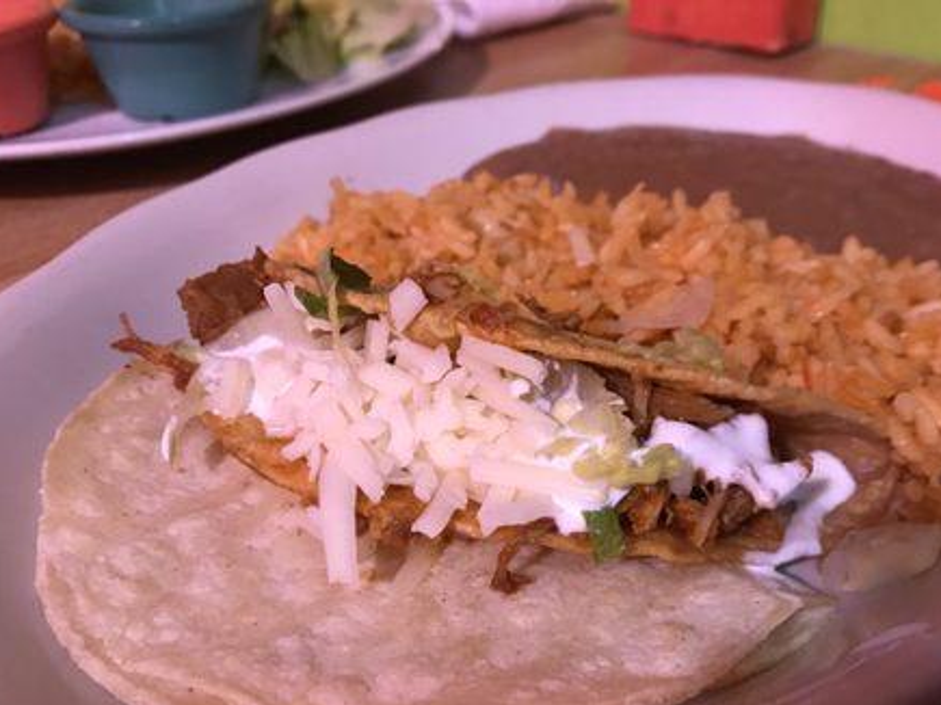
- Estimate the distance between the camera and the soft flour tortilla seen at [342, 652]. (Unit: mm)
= 363
